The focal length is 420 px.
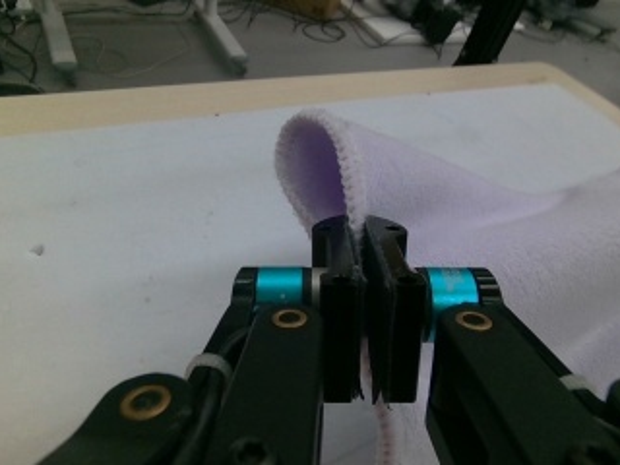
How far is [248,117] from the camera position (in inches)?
11.98

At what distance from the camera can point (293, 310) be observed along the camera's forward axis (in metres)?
0.072

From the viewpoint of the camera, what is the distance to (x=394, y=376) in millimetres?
82

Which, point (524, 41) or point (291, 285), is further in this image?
point (524, 41)

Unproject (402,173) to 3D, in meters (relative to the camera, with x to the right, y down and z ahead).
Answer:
(0.033, -0.021, 0.149)

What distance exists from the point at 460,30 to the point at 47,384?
2558 mm

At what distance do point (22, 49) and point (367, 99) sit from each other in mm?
1524

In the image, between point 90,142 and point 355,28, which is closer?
point 90,142

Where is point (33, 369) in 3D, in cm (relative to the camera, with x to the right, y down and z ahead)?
(-10.6, 5.3, 16.1)

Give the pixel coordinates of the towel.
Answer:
(580, 262)

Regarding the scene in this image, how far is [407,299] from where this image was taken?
7.8 centimetres

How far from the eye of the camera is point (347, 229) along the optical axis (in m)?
0.106

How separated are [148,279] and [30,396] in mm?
64

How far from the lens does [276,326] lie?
2.70 inches

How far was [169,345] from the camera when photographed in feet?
0.587

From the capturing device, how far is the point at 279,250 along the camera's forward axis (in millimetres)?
226

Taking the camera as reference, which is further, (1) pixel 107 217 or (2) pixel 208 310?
(1) pixel 107 217

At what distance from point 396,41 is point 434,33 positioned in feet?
0.735
